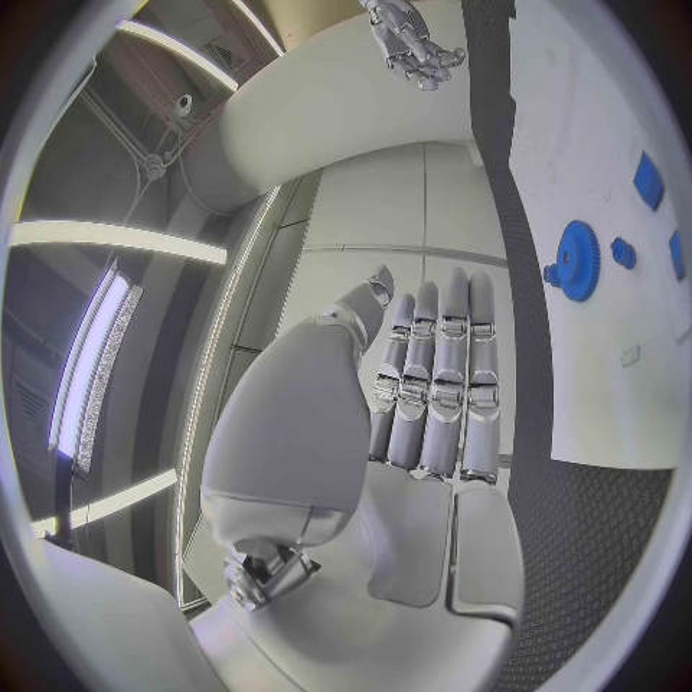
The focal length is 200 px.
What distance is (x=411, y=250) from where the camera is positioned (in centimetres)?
107.0

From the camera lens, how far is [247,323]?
1667mm

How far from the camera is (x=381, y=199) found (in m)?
1.20

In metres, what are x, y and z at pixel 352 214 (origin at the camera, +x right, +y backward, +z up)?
(0.022, -1.266, 0.757)

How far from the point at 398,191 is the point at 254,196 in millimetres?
1145

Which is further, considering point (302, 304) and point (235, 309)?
point (235, 309)

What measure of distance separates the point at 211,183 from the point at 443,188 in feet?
5.79

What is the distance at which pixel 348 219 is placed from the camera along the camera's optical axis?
1.27 meters

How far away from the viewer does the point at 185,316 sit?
1411mm

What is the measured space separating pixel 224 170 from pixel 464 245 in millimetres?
1724

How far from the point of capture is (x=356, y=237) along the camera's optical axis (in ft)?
4.00

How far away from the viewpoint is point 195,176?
3.474 feet

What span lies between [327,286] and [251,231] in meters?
0.84

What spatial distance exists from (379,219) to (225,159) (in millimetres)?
1181

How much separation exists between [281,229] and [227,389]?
132.8 centimetres

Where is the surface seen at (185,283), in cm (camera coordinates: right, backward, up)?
(-150.6, -139.6, 47.6)

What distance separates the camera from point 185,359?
1356mm

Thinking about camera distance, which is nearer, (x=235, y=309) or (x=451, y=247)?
(x=451, y=247)

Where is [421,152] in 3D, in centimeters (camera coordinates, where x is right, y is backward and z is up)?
(55.0, -115.5, 119.4)

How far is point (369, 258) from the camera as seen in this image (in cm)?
116.2
